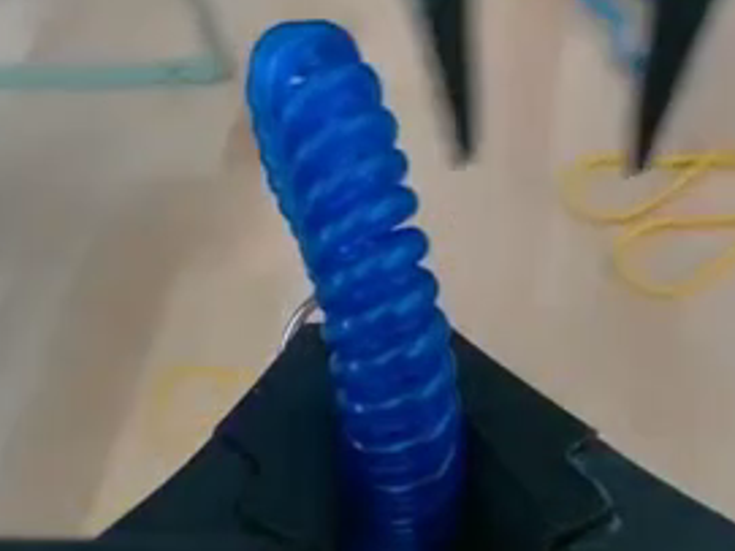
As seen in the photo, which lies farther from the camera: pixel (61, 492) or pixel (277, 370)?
Pixel (61, 492).
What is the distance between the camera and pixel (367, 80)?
3.0in.
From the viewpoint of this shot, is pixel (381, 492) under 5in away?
Yes.
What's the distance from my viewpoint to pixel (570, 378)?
11.7in.
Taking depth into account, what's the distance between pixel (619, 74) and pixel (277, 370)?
12.3in.
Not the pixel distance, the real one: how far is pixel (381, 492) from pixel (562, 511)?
0.7in.
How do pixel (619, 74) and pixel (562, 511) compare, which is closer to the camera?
Pixel (562, 511).
